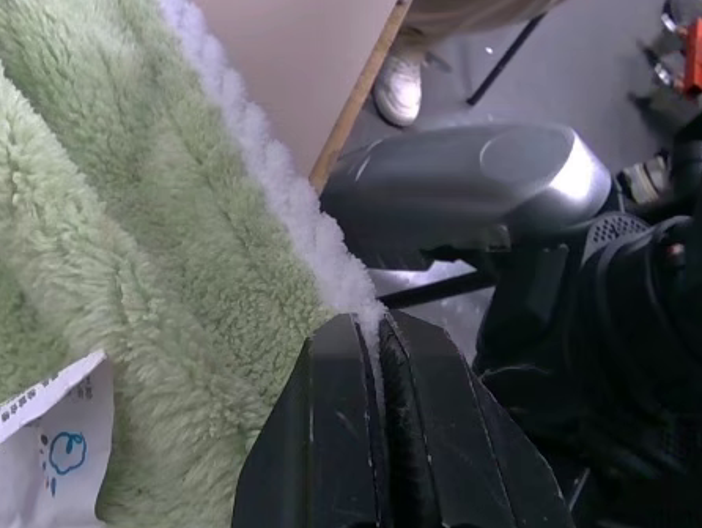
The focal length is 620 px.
[request] Which sits in front relative to the camera, the spot at pixel 395,106 or the spot at pixel 55,494? Answer in a sentence.
[reply] That's the spot at pixel 55,494.
[request] need distance the small white care label at 43,437 to the spot at pixel 36,95
No need to be exact. Tell me briefly.
[reply] About 7 centimeters.
[request] In this picture, how far from the camera is the spot at pixel 229,55? No need to be exact. Answer in a sentence.
[reply] I'd estimate 16 centimeters.
[request] How far does the small white care label at 43,437 lie from the point of view of this shot? No need to be exact. Answer in a sentence.
[reply] It's roughly 9 centimeters from the lens.
[request] Nearer to camera: the spot at pixel 369,5, or the spot at pixel 36,95? Tell me briefly.
[reply] The spot at pixel 36,95, I think.
[request] Which has the larger depth value, the spot at pixel 350,68 or the spot at pixel 578,180? Answer in a sentence.
[reply] I'd go with the spot at pixel 578,180.
[request] Determine the distance from the spot at pixel 395,106 to the spot at pixel 369,5. No need to be exact. Tell me briefly.
[reply] About 108 centimeters.
